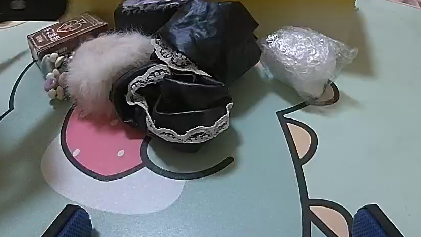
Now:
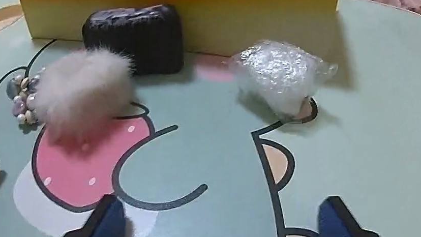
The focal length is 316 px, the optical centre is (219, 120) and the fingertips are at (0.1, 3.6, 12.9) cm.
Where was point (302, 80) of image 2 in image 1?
[324, 61]
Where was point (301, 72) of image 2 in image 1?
[323, 55]
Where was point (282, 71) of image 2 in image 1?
[306, 53]
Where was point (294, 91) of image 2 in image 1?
[317, 71]
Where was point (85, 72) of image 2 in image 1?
[117, 51]
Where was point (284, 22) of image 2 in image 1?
[307, 10]
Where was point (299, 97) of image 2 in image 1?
[322, 78]
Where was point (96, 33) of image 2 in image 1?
[128, 17]
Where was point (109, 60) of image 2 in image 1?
[140, 41]
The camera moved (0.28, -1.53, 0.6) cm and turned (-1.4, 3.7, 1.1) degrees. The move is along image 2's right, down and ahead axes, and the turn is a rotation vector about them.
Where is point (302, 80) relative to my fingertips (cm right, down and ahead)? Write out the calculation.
Same point in image 1: (324, 61)
Lens distortion: small
With the camera's turn undone = (324, 61) rotated by (1.4, -3.7, -1.1) degrees = (301, 52)
Parallax in y = 52 - 80 = -28 px
Pixels from centre = 52 - 120 = -68 px
Depth = (focal length × move down - pixels from centre × move ahead) / parallax = (316 × (-1.53) - (-68) × 0.6) / (-28) = (-483.48 - (-40.8)) / (-28) = -442.68 / (-28) = 15.8 cm
Right of the camera ≈ 4.3 cm
Down from the camera ≈ -2.1 cm
From the fingertips = (right, down, depth) - fingertips = (4.3, -2.1, 15.8) - (0.1, 3.6, 12.9) = (4.2, -5.7, 2.9) cm
Between the fingers? no
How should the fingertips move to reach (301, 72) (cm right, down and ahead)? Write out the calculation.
Same point in image 1: (323, 55)
Lens distortion: too large to triangulate
Depth ≈ 15.5 cm
Right of the camera = (x - centre x) × depth / focal length = (301 - 219) × 15.5 / 316 = 4.0 cm
Down from the camera = (y - centre y) × depth / focal length = (72 - 120) × 15.5 / 316 = -2.4 cm
From the fingertips = (right, down, depth) - fingertips = (4.0, -2.4, 15.5) - (0.1, 3.6, 12.9) = (3.9, -6.0, 2.6) cm
Between the fingers? no
